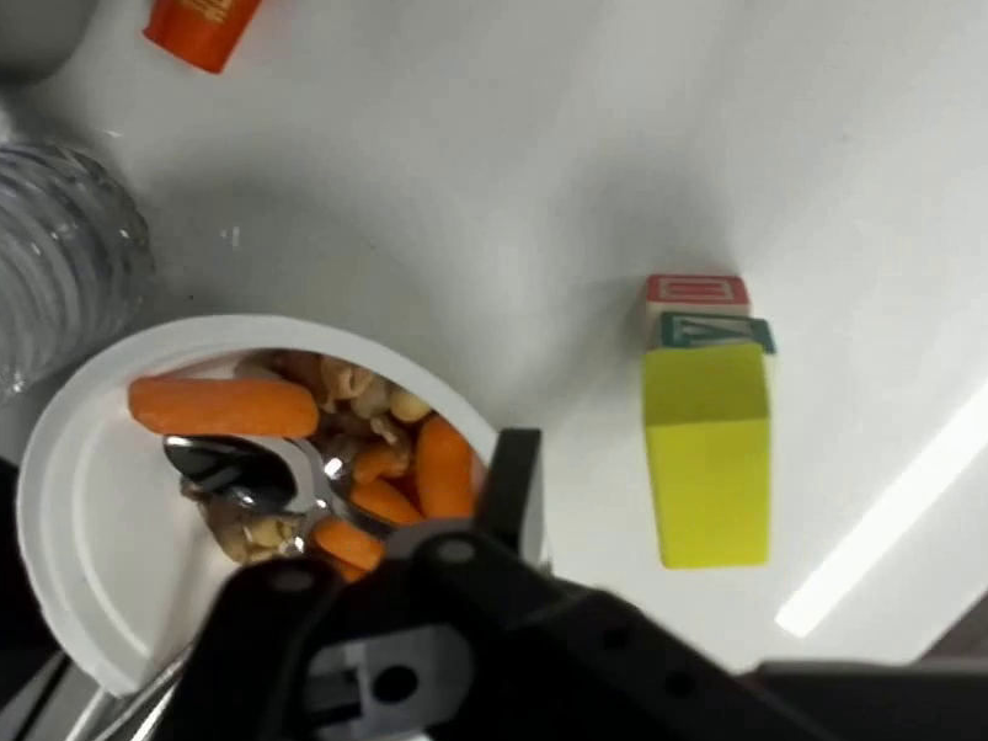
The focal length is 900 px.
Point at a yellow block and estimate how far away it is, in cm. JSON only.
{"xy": [708, 403], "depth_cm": 20.0}
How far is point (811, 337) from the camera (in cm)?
28.7
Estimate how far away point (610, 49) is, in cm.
25.9
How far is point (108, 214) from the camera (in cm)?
26.3
